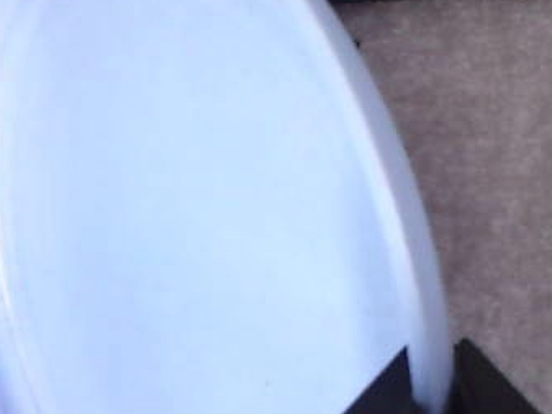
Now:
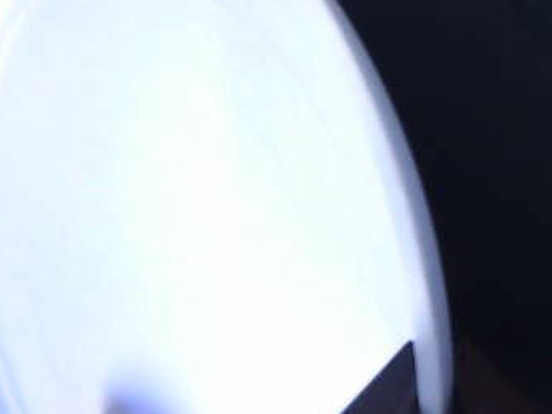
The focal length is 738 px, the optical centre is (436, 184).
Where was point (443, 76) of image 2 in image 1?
out of view
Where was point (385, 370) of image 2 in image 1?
on the gripper
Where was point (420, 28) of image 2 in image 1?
out of view
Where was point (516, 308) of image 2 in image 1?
out of view
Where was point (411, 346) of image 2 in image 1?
on the gripper
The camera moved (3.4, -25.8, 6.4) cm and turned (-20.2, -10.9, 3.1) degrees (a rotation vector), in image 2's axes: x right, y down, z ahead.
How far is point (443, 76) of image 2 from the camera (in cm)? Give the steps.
Same point in image 1: out of view, so can't triangulate
Depth by eye ≈ 12.4 cm
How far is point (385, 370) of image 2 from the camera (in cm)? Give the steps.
Same point in image 1: it moves with the camera, so can't triangulate
Depth by eye ≈ 10.8 cm
